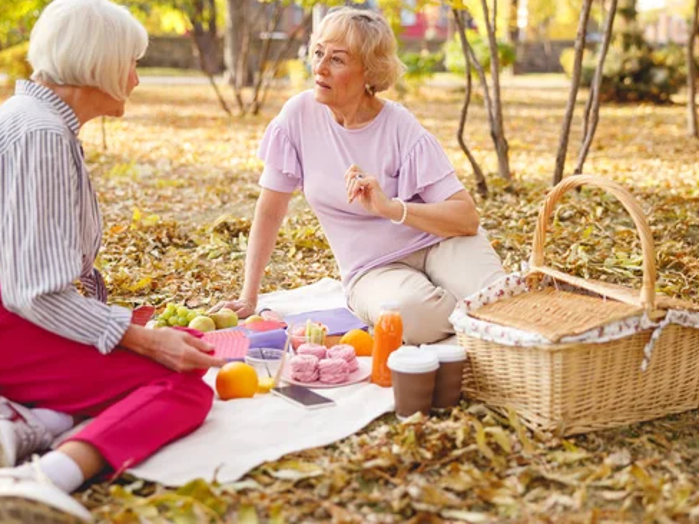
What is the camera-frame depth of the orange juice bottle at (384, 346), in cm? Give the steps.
Edges: (391, 305), (386, 386)
Actual span parallel to the image plane ≈ 29.3 cm
Apparent span = √((391 − 386)² + (386 − 305)²) = 81 px
Focal length ≈ 960 px
Distance from the camera = focal length × actual span ÷ apparent span = 960 × 29.3 ÷ 81 = 347.3 cm
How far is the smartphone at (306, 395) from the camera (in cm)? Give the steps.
Edges: (272, 390), (334, 403)
Actual span parallel to the image plane ≈ 21.7 cm
Apparent span = √((334 − 272)² + (403 − 390)²) = 63 px
Distance from the camera = focal length × actual span ÷ apparent span = 960 × 21.7 ÷ 63 = 330.7 cm
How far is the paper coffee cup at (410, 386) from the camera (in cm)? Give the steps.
Edges: (410, 346), (410, 417)
Actual span parallel to the image plane ≈ 22.6 cm
Apparent span = 417 − 346 = 71 px
Distance from the camera = focal length × actual span ÷ apparent span = 960 × 22.6 ÷ 71 = 305.6 cm
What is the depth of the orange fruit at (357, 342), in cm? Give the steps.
Edges: (339, 342), (373, 342)
Actual span parallel to the image plane ≈ 13.5 cm
Apparent span = 373 − 339 = 34 px
Distance from the camera = focal length × actual span ÷ apparent span = 960 × 13.5 ÷ 34 = 381.2 cm
